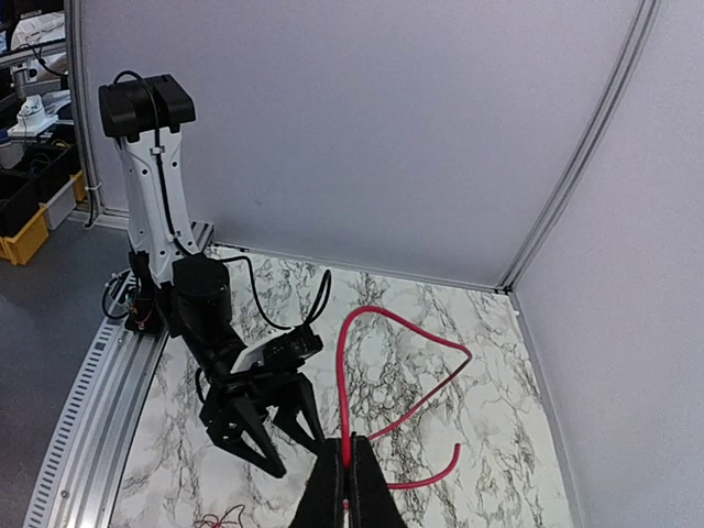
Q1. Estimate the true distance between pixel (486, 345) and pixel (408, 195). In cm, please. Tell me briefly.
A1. The distance from pixel (486, 345) to pixel (408, 195) is 34.9 centimeters.

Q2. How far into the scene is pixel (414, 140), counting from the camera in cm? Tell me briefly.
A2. Pixel (414, 140) sits 68.5 centimeters from the camera.

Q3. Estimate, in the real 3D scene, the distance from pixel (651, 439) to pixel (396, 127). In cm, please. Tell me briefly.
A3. In the real scene, pixel (651, 439) and pixel (396, 127) are separated by 68.4 centimeters, point to point.

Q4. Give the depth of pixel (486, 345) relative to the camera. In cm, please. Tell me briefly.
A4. From where the picture was taken, pixel (486, 345) is about 72.3 centimeters away.

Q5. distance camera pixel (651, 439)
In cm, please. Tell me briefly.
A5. Pixel (651, 439) sits 38.7 centimeters from the camera.

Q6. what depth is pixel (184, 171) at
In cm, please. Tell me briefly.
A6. Pixel (184, 171) lies at roughly 73.4 centimeters from the camera.

